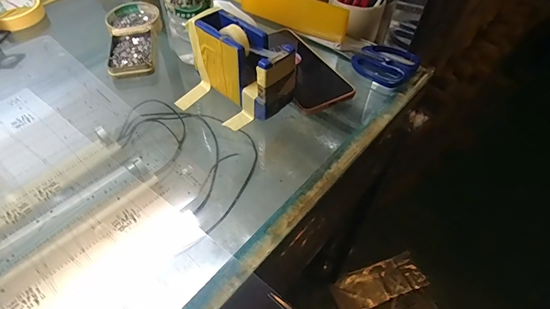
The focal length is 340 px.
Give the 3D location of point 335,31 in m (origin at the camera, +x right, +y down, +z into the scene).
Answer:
(0.087, -0.179, 0.499)

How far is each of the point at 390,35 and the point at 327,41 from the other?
0.316 ft

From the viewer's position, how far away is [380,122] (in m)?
0.401

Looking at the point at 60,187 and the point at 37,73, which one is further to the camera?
the point at 37,73

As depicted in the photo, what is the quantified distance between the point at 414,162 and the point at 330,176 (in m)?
0.889

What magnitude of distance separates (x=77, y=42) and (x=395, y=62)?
0.627 m

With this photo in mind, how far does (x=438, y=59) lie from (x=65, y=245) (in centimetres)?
57.0

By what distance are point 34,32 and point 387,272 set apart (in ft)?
3.645

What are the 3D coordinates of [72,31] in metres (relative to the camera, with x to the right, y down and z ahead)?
(-0.422, -0.257, 0.671)

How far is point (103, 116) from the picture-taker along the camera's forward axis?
39.5 centimetres

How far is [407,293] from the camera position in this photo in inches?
41.97

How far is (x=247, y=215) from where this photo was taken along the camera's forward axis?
50.0cm

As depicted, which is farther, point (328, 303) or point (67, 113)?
point (328, 303)

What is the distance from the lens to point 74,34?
2.210ft

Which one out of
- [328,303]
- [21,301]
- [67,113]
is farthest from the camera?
[328,303]

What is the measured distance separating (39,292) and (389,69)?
1.489 ft

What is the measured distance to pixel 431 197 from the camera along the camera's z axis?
1154mm

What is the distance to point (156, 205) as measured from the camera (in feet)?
1.034

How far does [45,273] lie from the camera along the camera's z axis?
270mm

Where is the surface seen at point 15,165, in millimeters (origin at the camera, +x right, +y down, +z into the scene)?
(-281, 12, 342)

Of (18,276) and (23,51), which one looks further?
(23,51)

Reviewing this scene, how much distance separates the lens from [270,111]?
375 mm

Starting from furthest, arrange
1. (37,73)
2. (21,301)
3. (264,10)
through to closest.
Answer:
1. (264,10)
2. (37,73)
3. (21,301)
